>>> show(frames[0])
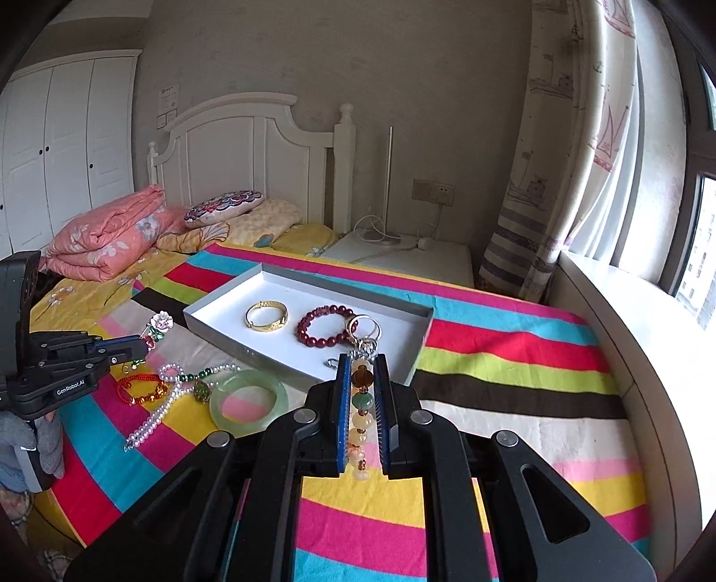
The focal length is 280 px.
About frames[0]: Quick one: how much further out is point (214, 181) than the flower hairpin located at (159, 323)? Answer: I'd say 44.4 inches.
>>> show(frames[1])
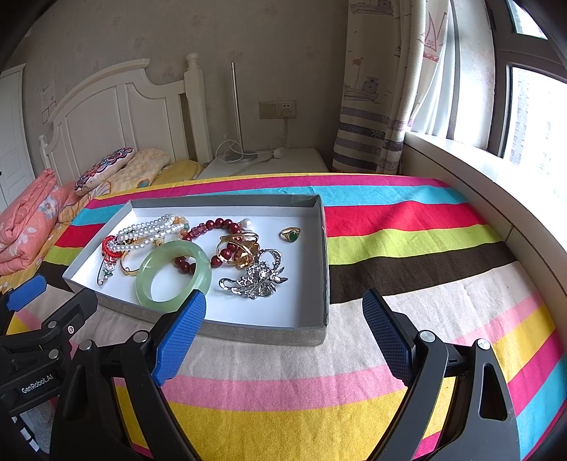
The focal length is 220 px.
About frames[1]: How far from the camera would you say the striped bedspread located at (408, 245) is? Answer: Close to 9.0 inches.
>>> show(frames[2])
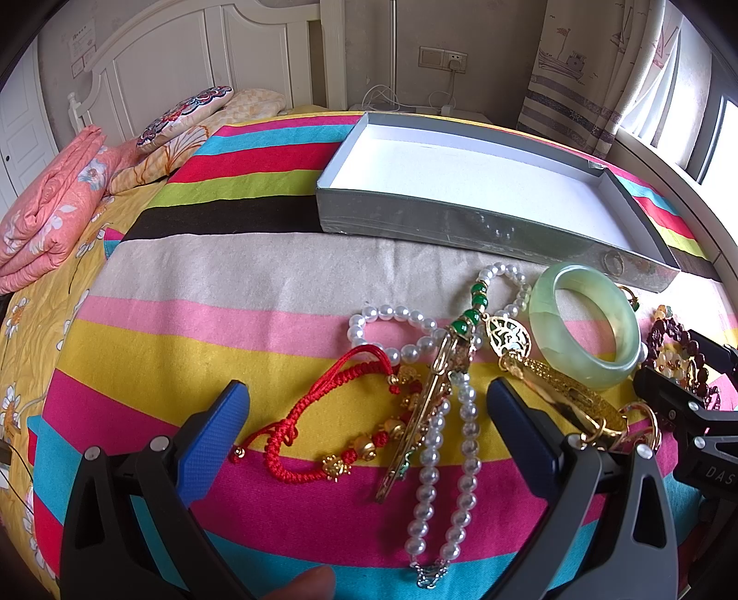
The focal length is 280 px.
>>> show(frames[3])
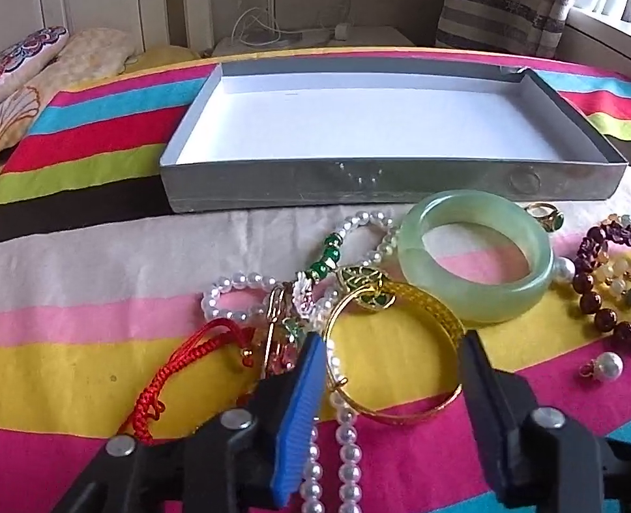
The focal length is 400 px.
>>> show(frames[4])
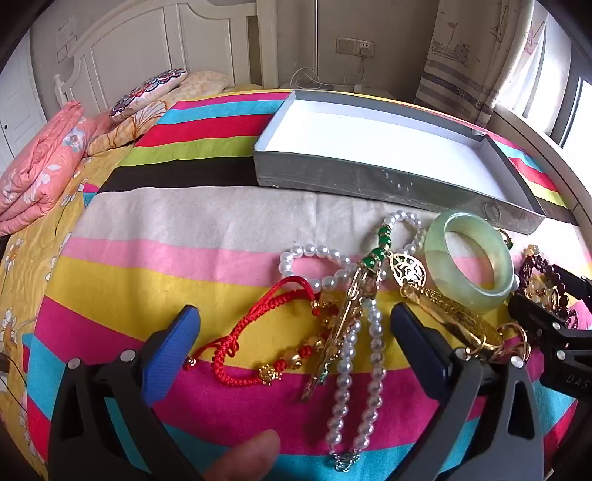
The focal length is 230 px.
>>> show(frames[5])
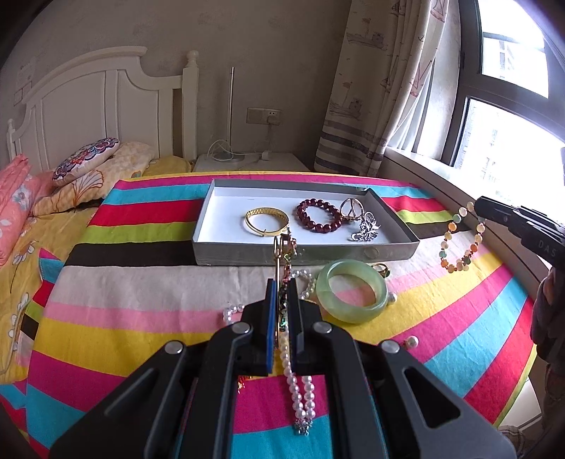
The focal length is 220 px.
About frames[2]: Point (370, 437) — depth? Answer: The camera is 4.1 inches from point (370, 437).
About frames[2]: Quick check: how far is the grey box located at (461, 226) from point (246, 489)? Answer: About 6.7 inches apart.
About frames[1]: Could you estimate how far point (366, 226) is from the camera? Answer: The depth is 10.4 inches.
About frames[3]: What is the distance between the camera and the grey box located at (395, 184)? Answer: The camera is 8.5 inches from the grey box located at (395, 184).
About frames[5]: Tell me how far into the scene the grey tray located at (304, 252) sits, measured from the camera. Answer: The depth is 9.3 inches.
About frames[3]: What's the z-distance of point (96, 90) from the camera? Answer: Maybe 15.6 inches.
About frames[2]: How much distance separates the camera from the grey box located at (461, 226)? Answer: The camera is 6.0 inches from the grey box located at (461, 226).
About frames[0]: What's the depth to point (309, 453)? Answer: 2.5 inches from the camera.
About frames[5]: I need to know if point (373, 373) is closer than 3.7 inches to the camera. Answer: Yep.
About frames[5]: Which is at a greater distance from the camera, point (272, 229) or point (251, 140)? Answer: It would be point (251, 140).
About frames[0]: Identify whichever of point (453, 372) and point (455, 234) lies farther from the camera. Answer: Point (455, 234) lies farther out.
